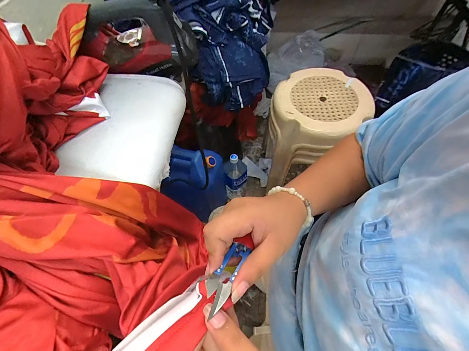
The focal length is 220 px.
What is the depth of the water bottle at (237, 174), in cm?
103.2
